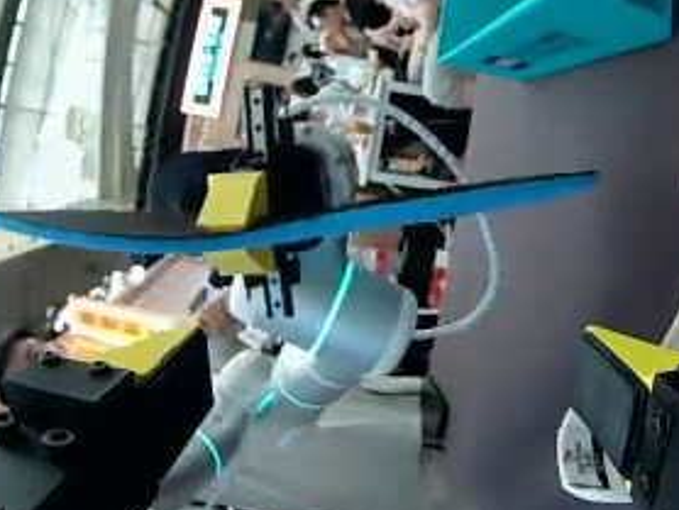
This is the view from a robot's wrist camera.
viewer distance to point (76, 64) (cm):
592.4
range to point (545, 486) (cm):
52.8
3D distance between point (599, 464) and point (111, 106) (cm):
739.1
distant one of point (111, 106), point (599, 464):
point (111, 106)
point (84, 306) depth from viewpoint (cm):
534.1
point (655, 57) camera depth (cm):
39.2
point (677, 418) depth from viewpoint (cm):
6.8
Euclidean point (655, 57)–point (545, 486) (cm):
48.5
